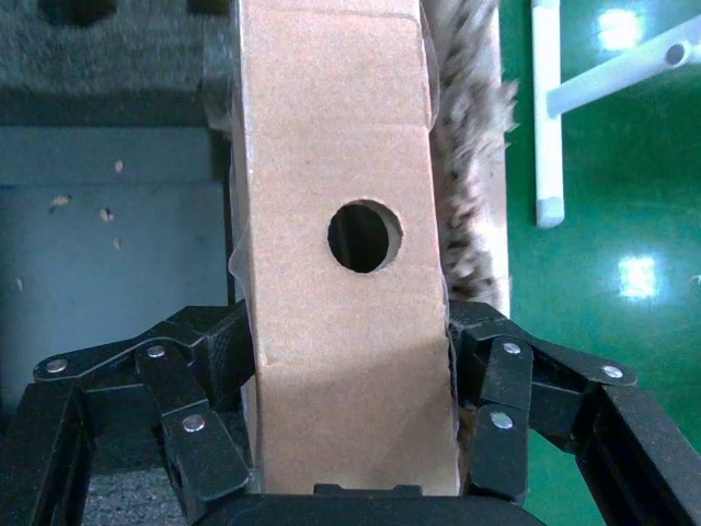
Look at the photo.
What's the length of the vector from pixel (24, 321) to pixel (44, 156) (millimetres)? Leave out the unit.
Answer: 116
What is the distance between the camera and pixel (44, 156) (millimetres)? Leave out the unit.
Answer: 312
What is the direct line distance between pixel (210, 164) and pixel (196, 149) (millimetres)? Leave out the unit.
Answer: 15
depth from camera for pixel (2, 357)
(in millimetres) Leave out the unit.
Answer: 315
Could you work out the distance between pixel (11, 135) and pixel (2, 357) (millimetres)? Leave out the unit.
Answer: 154
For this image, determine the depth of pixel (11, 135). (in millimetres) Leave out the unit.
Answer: 306
